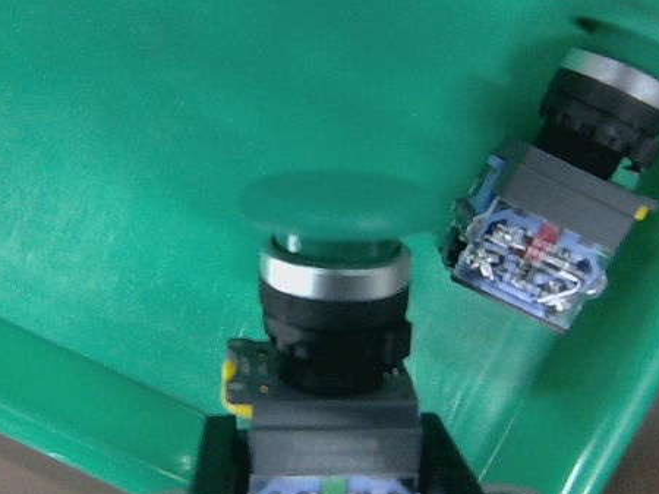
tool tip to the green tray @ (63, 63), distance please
About 0.137 m straight-line.
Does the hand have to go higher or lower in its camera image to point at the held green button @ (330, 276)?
The gripper should go up.
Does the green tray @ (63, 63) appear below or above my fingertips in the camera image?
In the camera image, the green tray @ (63, 63) is above the fingertips.
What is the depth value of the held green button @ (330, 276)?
Roughly 0.133 m from the viewpoint.
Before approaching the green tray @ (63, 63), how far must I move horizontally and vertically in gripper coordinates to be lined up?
Move the gripper 0.076 m left and 0.096 m up.
